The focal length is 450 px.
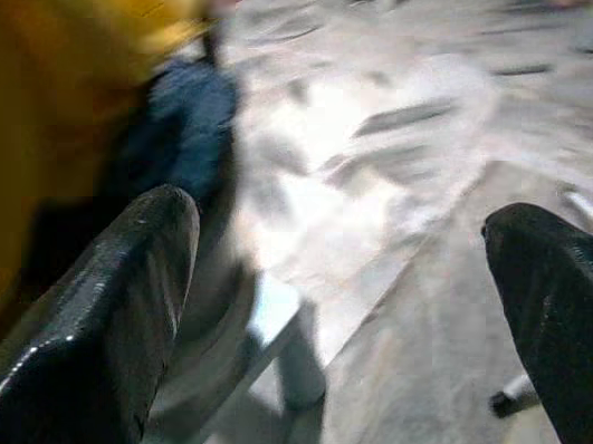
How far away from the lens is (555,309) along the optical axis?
74 mm

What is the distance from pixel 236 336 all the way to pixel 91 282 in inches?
13.53

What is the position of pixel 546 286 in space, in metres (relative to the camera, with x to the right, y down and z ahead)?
(0.043, 0.011, 0.076)

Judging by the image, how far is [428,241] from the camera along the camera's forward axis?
928 millimetres

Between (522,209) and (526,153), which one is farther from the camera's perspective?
(526,153)

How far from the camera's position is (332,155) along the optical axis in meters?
1.109

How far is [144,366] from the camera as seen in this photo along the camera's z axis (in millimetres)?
74

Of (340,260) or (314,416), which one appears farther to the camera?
(340,260)

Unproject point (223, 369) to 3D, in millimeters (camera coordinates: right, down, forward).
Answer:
(-60, 123, 378)

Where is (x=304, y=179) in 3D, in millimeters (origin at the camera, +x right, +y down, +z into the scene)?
(19, -100, 1067)

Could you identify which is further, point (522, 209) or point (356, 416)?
point (356, 416)

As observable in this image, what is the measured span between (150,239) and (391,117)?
1.176m

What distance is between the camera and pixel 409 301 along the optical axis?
848 millimetres

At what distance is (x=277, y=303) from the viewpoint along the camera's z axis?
1.914 ft

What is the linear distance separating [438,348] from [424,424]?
132 mm

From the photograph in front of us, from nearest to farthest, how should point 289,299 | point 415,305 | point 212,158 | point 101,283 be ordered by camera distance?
point 101,283 < point 212,158 < point 289,299 < point 415,305

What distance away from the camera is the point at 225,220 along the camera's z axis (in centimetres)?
31.1

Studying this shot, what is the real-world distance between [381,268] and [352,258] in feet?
0.202

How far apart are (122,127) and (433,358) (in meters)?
0.678

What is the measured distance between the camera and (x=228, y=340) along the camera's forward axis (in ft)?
1.272

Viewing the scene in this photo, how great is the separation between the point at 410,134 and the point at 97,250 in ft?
3.731

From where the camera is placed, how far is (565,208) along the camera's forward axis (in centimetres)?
94.7

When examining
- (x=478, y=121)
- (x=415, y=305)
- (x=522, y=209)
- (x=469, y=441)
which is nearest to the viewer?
(x=522, y=209)
